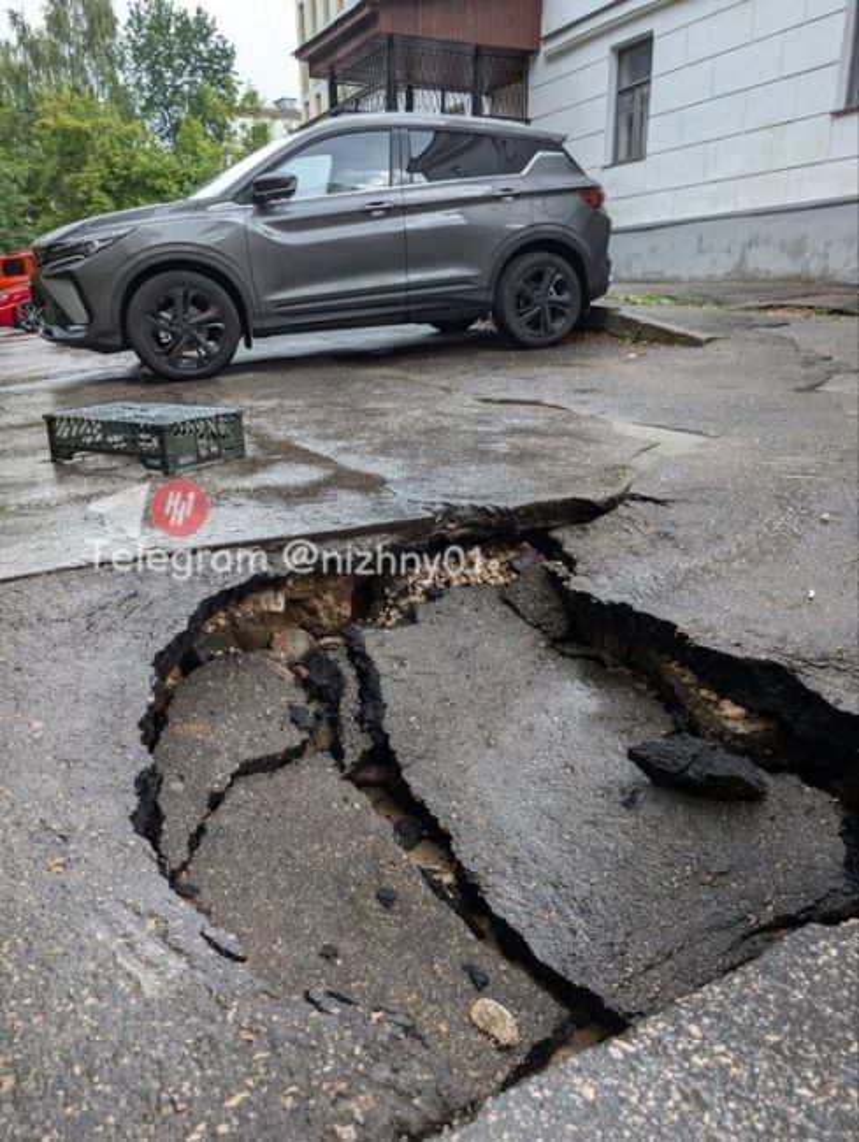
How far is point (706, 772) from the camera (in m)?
2.311
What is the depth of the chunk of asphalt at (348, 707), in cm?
263.7
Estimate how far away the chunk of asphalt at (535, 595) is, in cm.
321.9
